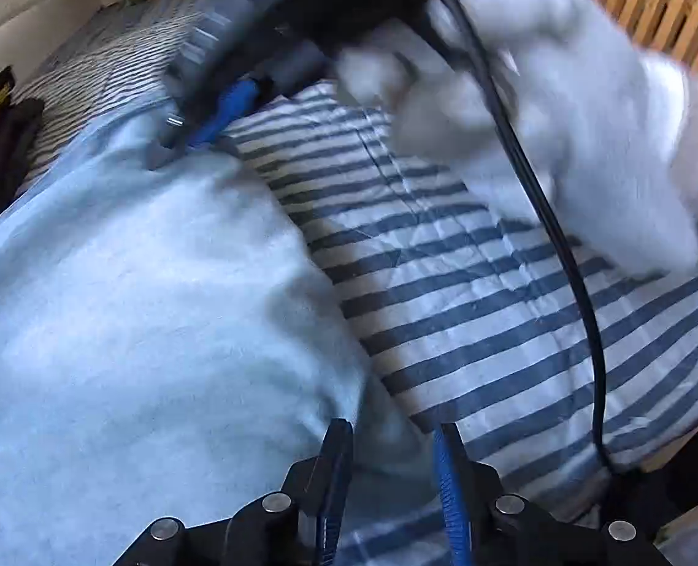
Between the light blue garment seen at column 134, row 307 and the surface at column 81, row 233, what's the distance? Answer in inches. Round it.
3
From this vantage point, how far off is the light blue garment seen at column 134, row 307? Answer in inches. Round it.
6
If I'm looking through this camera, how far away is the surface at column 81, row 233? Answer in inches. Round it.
8
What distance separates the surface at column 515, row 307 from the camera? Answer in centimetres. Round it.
17
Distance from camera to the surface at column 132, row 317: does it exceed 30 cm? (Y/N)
N
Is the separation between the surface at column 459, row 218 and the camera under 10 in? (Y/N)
Y
